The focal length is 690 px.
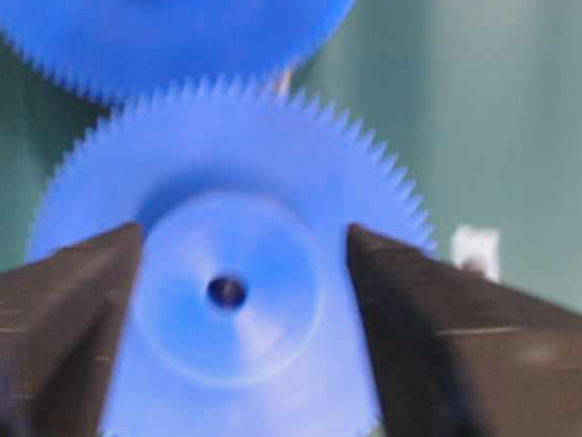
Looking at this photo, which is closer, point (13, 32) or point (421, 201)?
point (13, 32)

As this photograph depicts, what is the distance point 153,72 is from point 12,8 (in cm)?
5.5

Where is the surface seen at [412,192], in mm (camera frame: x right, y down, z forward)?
(50, -11, 288)

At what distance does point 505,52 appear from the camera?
0.288m

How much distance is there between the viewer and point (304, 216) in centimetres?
23.6

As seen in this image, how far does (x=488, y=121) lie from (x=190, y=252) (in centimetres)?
14.0

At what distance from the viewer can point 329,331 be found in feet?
0.755

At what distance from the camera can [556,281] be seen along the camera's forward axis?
291mm

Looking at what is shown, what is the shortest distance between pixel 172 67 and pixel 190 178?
0.039m

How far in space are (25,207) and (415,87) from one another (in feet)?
0.563

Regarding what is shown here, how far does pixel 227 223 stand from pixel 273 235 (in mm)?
15

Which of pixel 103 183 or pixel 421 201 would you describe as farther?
pixel 421 201

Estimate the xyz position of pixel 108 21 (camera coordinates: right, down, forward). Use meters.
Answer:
(-0.062, -0.067, 0.234)

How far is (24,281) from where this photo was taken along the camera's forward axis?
0.377ft

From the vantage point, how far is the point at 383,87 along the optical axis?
0.287 meters

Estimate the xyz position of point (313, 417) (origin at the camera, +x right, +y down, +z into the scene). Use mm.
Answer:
(7, 65, 226)

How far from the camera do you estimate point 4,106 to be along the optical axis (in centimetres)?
29.0

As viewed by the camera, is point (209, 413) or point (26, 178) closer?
point (209, 413)

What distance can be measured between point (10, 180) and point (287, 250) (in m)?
0.138

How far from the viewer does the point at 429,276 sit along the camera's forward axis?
12.2 centimetres

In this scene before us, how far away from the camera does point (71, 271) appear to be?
123 millimetres
